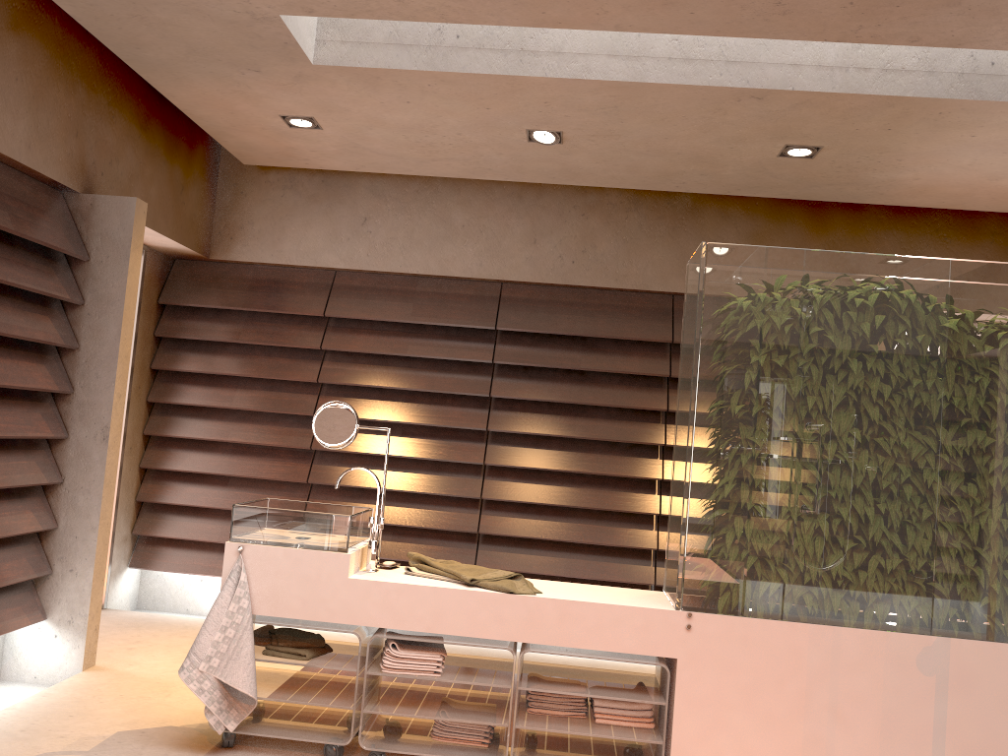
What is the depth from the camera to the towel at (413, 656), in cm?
295.3
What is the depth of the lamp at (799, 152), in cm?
392.3
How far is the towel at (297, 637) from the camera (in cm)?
305.9
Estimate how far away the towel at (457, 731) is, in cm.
303.6
